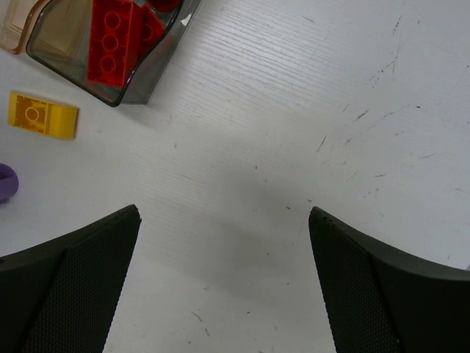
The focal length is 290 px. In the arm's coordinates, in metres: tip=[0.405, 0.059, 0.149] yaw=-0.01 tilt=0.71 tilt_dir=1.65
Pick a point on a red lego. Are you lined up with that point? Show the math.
Red lego: pixel (116, 18)
Where the gripper would land if lowered vertically: (239, 173)
Gap right in the image ≈ -0.092 m
Gap up in the image ≈ 0.126 m
Image right, in the arm's axes = (cos(yaw), sin(yaw)) = (cos(-0.01), sin(-0.01)) = (1.000, -0.010)
Image up, in the arm's axes = (-sin(yaw), cos(yaw)) = (0.010, 1.000)
Move = gap right × image right + gap up × image up = -0.092 × (1.000, -0.010) + 0.126 × (0.010, 1.000) = (-0.091, 0.127) m
New position = tip + move = (0.405, 0.059) + (-0.091, 0.127) = (0.314, 0.186) m
Length of the move = √((-0.091)² + 0.127²) = 0.156 m
Lined up (within 0.02 m)? 0.156 ≥ 0.02, so no
